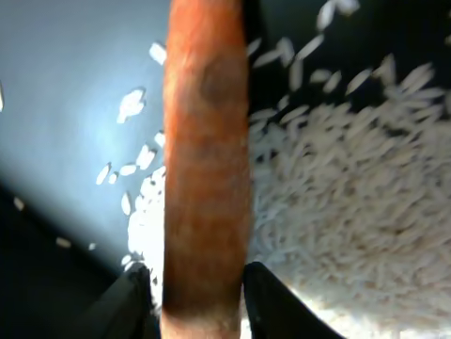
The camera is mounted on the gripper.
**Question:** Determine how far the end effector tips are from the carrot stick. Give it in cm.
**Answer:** Around 4.1 centimeters

